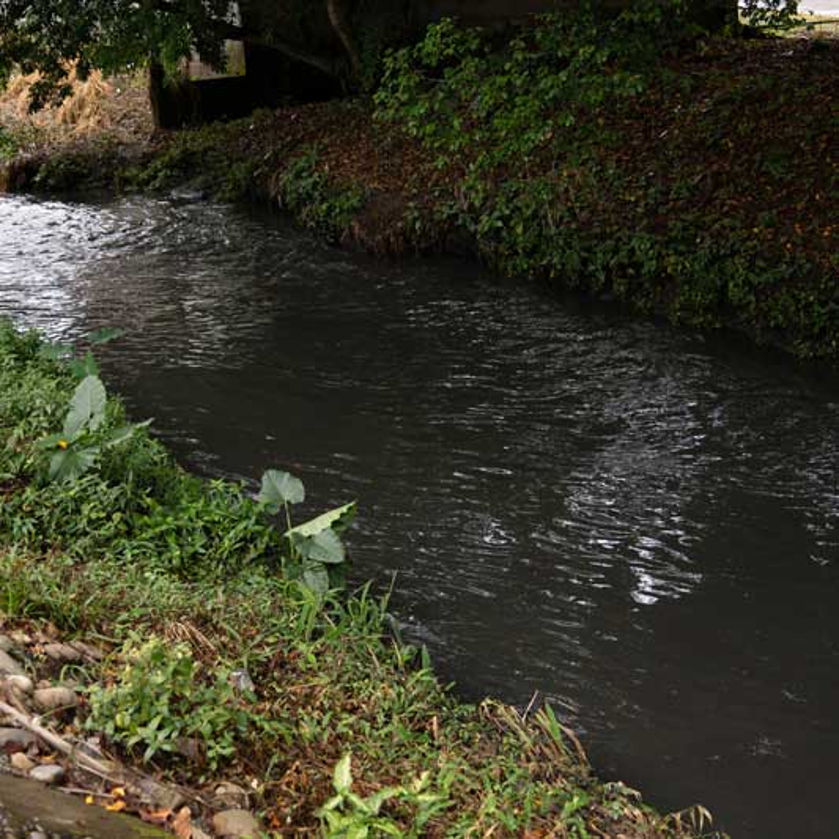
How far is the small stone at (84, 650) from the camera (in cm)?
416.0
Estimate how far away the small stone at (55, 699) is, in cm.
374.4
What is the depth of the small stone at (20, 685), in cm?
375.0
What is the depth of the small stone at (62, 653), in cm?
408.2
